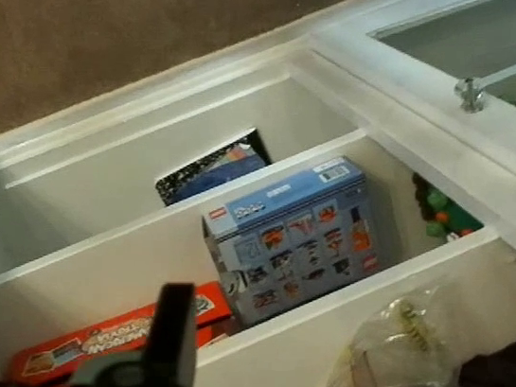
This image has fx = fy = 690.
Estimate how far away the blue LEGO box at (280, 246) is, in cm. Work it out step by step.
Physical size ≈ 19.5 cm
Edge pixels: (220, 272), (371, 208)
Apparent size = sqrt((371 - 220)^2 + (272 - 208)^2) = 164 px
Distance from the camera = focal length * physical size / apparent size = 690 * 19.5 / 164 = 82.0 cm
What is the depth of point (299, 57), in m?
1.071
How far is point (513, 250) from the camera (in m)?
0.624
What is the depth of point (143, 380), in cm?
11.4
